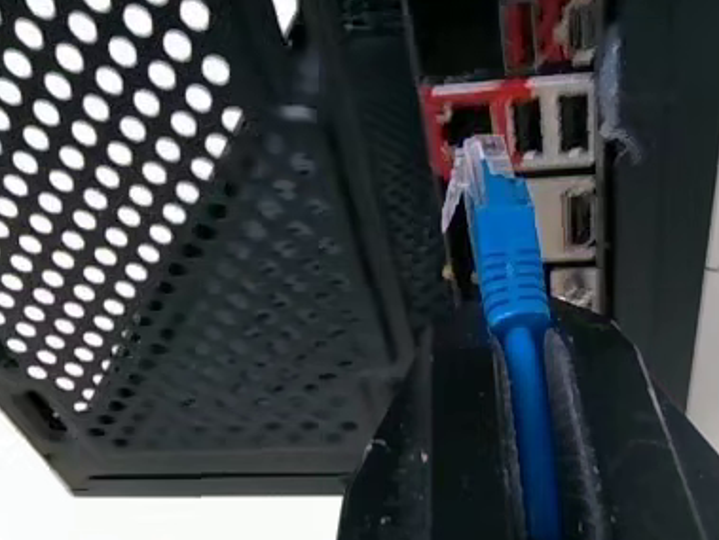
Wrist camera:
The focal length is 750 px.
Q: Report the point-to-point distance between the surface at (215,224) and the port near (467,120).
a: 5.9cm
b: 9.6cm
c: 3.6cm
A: a: 5.9cm
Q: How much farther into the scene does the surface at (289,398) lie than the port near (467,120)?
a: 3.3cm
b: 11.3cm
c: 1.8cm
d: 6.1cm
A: d: 6.1cm
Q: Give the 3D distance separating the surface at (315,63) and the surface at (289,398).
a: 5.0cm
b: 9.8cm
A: b: 9.8cm
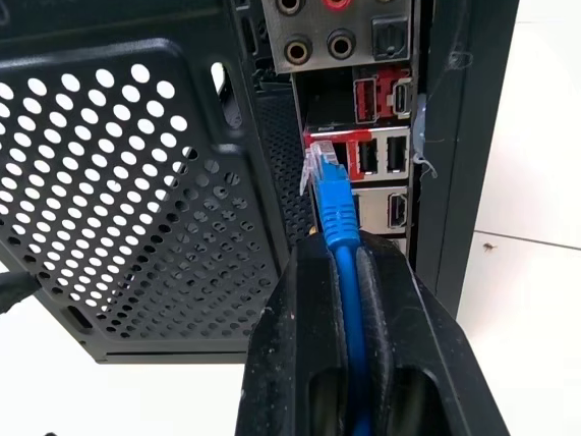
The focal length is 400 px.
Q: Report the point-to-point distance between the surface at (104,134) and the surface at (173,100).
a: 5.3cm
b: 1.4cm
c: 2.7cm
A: c: 2.7cm
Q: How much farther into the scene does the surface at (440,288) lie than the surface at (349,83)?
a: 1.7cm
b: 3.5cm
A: b: 3.5cm
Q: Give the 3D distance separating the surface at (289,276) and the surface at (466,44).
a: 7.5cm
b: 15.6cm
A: a: 7.5cm
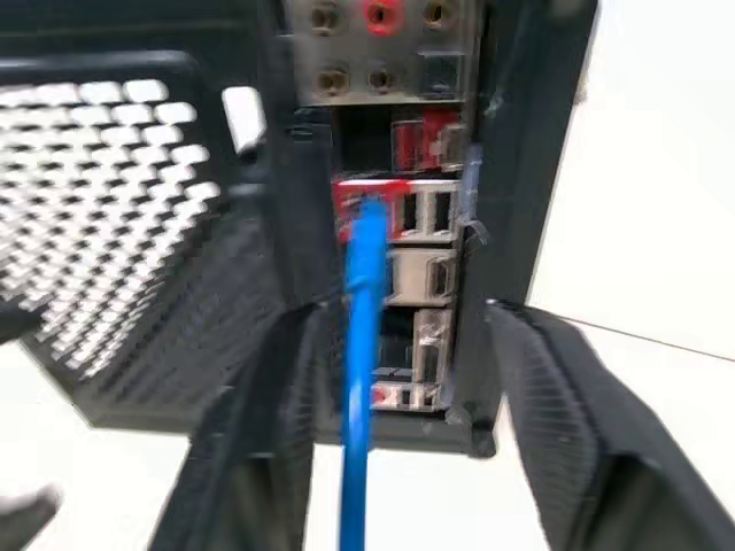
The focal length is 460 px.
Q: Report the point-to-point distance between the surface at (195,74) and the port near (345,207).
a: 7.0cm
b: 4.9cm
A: b: 4.9cm
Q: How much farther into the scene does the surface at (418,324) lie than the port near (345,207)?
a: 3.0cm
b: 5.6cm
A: a: 3.0cm
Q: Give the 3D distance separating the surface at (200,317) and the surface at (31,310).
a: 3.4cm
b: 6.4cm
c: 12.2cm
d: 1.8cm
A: b: 6.4cm
